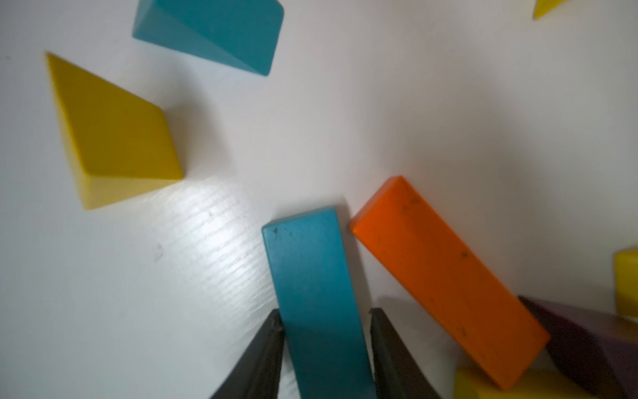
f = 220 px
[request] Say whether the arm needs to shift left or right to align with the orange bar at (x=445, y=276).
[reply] Right.
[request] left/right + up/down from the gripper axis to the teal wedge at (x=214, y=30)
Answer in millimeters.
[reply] 40 millimeters to the left and 101 millimeters up.
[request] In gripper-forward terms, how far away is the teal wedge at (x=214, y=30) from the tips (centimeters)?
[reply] 3.3 centimeters.
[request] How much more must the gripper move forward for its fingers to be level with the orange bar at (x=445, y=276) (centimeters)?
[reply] 0.6 centimeters.
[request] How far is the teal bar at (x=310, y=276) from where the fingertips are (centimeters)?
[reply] 2.3 centimeters.
